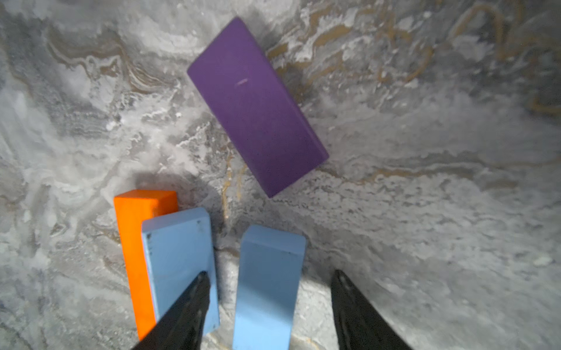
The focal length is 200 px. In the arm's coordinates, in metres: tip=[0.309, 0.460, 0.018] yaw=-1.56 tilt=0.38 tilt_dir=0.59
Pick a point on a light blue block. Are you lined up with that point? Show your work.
Light blue block: pixel (176, 235)
Where the gripper would land: (274, 283)
Error right in the image ≈ -0.042 m
Error up in the image ≈ 0.024 m
Image right, in the arm's axes = (cos(yaw), sin(yaw)) = (cos(-1.56), sin(-1.56)) = (0.011, -1.000)
Image up, in the arm's axes = (-sin(yaw), cos(yaw)) = (1.000, 0.011)
Move = error right * image right + error up * image up = -0.042 * (0.011, -1.000) + 0.024 * (1.000, 0.011) = (0.024, 0.042) m
Target = tip + move = (0.309, 0.460) + (0.024, 0.042) = (0.333, 0.502) m
Distance to move = sqrt(0.024^2 + 0.042^2) = 0.048 m
Lined up (within 0.02 m)? 0.048 >= 0.02, so no
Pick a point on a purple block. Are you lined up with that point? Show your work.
Purple block: pixel (236, 80)
Where the gripper would land: (274, 283)
Error right in the image ≈ -0.012 m
Error up in the image ≈ 0.084 m
Image right, in the arm's axes = (cos(yaw), sin(yaw)) = (cos(-1.56), sin(-1.56)) = (0.011, -1.000)
Image up, in the arm's axes = (-sin(yaw), cos(yaw)) = (1.000, 0.011)
Move = error right * image right + error up * image up = -0.012 * (0.011, -1.000) + 0.084 * (1.000, 0.011) = (0.084, 0.013) m
Target = tip + move = (0.309, 0.460) + (0.084, 0.013) = (0.393, 0.473) m
Distance to move = sqrt(0.084^2 + 0.013^2) = 0.085 m
Lined up (within 0.02 m)? 0.085 >= 0.02, so no
